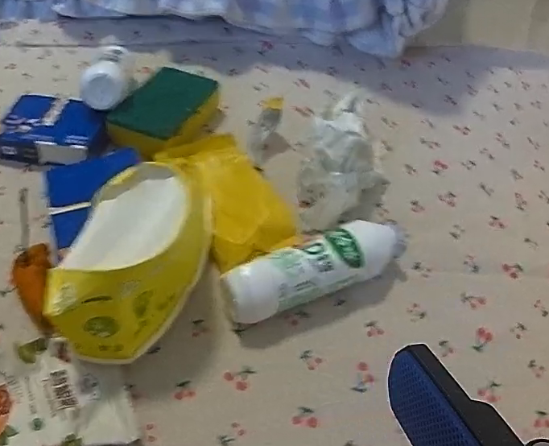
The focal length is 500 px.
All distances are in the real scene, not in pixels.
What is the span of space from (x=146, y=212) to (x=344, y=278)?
4.67 inches

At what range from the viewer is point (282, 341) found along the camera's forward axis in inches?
11.06

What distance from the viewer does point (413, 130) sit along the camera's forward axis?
422mm

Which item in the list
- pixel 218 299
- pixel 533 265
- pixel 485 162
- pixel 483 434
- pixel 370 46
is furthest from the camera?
pixel 370 46

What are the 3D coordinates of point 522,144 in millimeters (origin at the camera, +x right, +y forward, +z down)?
(237, 424, -70)

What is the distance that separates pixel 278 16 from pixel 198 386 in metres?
0.346

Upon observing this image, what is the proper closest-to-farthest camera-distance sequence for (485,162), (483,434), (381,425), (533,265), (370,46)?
(483,434) → (381,425) → (533,265) → (485,162) → (370,46)

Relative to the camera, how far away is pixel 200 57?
47.3 cm

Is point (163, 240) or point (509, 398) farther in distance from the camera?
point (509, 398)

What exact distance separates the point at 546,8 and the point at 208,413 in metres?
2.062

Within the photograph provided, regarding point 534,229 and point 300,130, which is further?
point 300,130

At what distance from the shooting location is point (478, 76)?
496mm

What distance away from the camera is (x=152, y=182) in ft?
0.856

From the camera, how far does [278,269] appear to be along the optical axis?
0.268 meters

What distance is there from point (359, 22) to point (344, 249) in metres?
0.256

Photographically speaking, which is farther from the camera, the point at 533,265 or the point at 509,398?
the point at 533,265

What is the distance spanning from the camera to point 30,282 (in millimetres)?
270

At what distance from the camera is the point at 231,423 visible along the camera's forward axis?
0.246 m

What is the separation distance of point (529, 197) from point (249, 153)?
0.237 meters

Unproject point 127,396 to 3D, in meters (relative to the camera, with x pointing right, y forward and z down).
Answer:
(-0.074, 0.239, 0.091)

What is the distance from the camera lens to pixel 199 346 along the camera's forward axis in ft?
0.899

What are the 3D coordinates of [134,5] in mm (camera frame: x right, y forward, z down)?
(-134, 450, -219)

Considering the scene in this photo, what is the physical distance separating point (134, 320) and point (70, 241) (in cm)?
8.5
